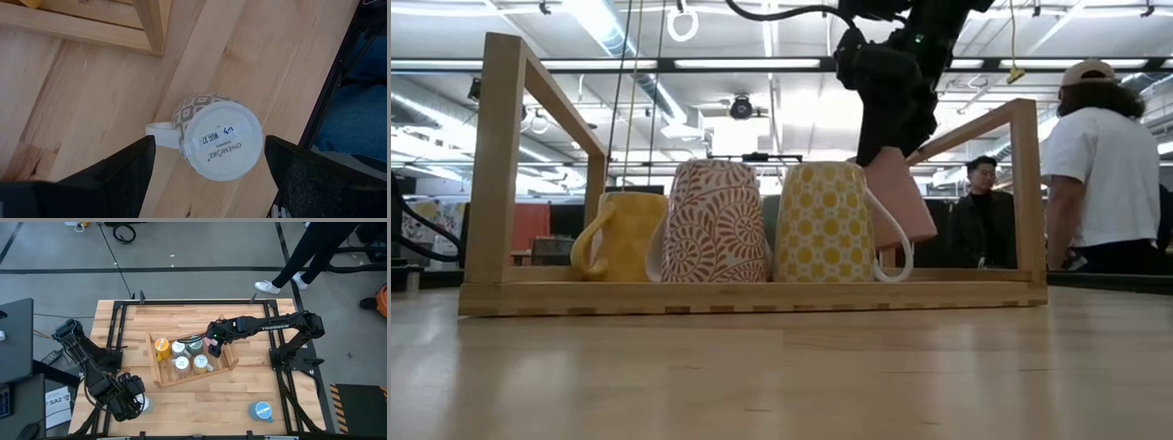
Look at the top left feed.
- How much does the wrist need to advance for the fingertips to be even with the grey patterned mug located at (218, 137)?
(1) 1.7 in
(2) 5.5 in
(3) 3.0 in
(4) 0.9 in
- 1
